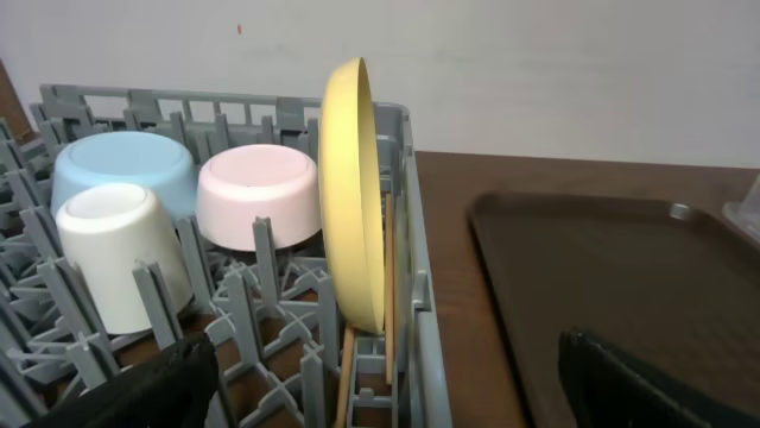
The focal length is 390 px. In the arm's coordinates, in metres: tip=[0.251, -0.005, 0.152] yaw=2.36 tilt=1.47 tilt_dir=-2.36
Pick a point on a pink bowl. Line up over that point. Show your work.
Pink bowl: at (257, 183)
Where the gripper would land: below the picture
Error right in the picture ~ -0.096 m
Error up in the picture ~ 0.210 m
Picture right, in the arm's axes = (cos(yaw), sin(yaw)) = (cos(2.36), sin(2.36)) = (-0.710, 0.704)
Picture up, in the arm's axes = (-sin(yaw), cos(yaw)) = (-0.704, -0.710)
Move = error right * picture right + error up * picture up = -0.096 * (-0.710, 0.704) + 0.210 * (-0.704, -0.710) = (-0.080, -0.217) m
Target = tip + move = (0.251, -0.005) + (-0.080, -0.217) = (0.171, -0.222) m
Length of the move = sqrt((-0.080)**2 + (-0.217)**2) = 0.231 m
Lined up before the move (within 0.02 m)? 0.231 >= 0.02, so no
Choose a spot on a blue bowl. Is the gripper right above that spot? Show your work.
Blue bowl: at (138, 158)
Where the gripper would land: below the picture
Error right in the picture ~ -0.205 m
Error up in the picture ~ 0.238 m
Picture right, in the arm's axes = (cos(yaw), sin(yaw)) = (cos(2.36), sin(2.36)) = (-0.710, 0.704)
Picture up, in the arm's axes = (-sin(yaw), cos(yaw)) = (-0.704, -0.710)
Move = error right * picture right + error up * picture up = -0.205 * (-0.710, 0.704) + 0.238 * (-0.704, -0.710) = (-0.022, -0.313) m
Target = tip + move = (0.251, -0.005) + (-0.022, -0.313) = (0.229, -0.318) m
Length of the move = sqrt((-0.022)**2 + (-0.313)**2) = 0.314 m
Lined up (within 0.02 m)? 0.314 >= 0.02, so no
